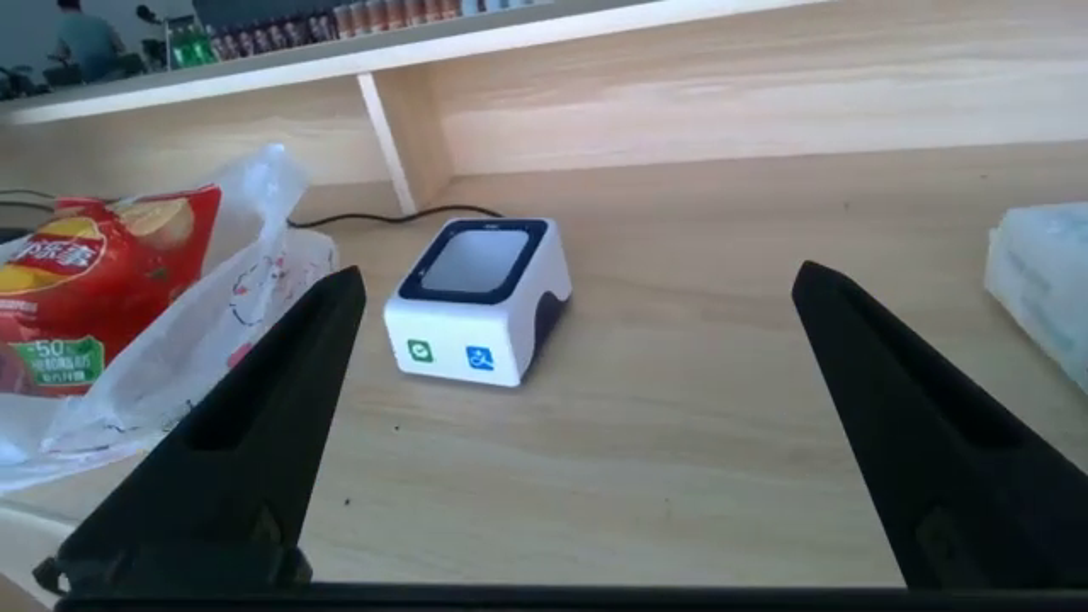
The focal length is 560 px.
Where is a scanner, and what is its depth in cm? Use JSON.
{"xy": [476, 301], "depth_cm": 35.7}
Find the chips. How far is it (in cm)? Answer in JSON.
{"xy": [94, 271], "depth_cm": 41.1}
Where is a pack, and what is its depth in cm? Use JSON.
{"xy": [1046, 279], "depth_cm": 29.8}
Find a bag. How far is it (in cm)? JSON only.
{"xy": [238, 323], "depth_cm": 40.6}
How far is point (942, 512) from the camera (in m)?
0.076
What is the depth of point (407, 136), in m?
0.616
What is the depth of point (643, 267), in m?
0.463
